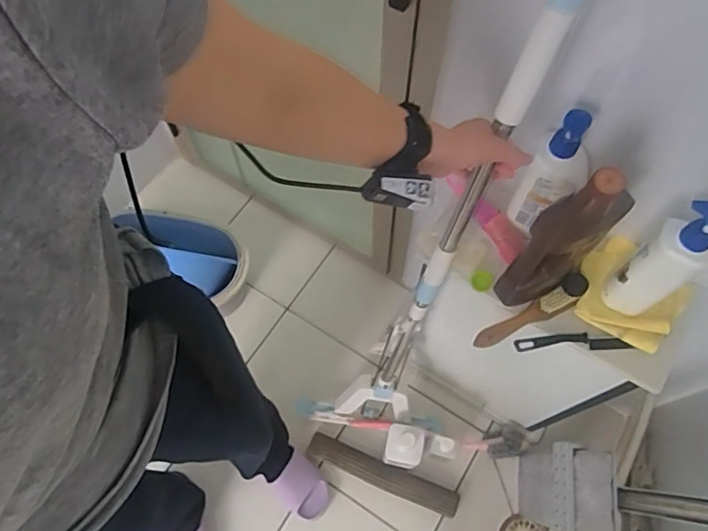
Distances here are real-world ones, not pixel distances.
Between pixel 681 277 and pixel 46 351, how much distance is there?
680 millimetres

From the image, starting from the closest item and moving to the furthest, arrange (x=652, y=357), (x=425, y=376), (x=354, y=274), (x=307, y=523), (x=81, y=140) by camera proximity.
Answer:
(x=81, y=140)
(x=652, y=357)
(x=307, y=523)
(x=425, y=376)
(x=354, y=274)

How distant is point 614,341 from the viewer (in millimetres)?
759

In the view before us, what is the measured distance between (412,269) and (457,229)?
0.77m

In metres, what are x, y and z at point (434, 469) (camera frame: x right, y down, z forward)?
(0.191, 0.482, 1.234)

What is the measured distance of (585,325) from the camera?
76.0 centimetres

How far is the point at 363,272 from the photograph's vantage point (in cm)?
152.8

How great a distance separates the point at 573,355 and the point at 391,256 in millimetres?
740

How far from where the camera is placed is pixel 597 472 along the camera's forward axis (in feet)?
2.89

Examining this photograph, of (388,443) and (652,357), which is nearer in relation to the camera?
(652,357)

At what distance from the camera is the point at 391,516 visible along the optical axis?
47.24 inches

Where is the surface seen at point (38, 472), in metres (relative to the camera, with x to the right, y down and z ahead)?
(-0.171, 0.112, 0.282)

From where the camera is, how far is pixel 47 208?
0.20m

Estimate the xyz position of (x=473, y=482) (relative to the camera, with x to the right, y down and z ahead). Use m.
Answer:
(0.287, 0.523, 1.255)

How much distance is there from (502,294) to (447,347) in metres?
0.35

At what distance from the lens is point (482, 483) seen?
1258mm

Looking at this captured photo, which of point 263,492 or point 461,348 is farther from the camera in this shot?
point 263,492

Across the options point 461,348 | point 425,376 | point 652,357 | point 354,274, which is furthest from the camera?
point 354,274

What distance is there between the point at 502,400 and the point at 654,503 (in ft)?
1.45

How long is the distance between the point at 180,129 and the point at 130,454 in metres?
1.29

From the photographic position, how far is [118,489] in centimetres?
42.0

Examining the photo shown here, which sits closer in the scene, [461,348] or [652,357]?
[652,357]

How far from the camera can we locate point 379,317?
145.7 centimetres
